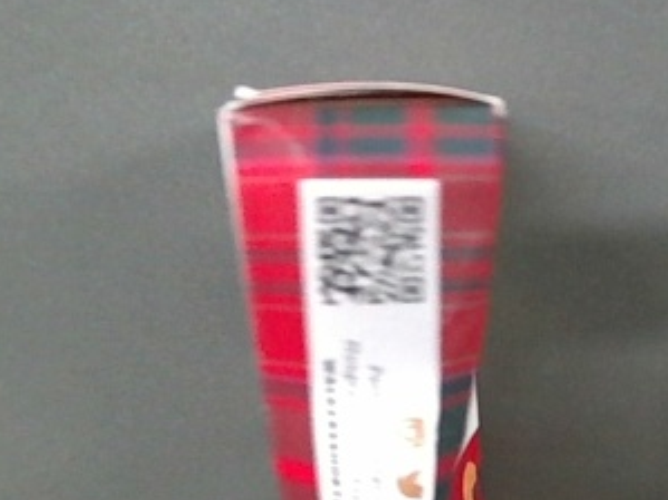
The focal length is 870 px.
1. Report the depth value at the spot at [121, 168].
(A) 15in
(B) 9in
B
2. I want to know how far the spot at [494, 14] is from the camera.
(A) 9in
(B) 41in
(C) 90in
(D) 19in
A
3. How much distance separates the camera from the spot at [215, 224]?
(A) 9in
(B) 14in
A
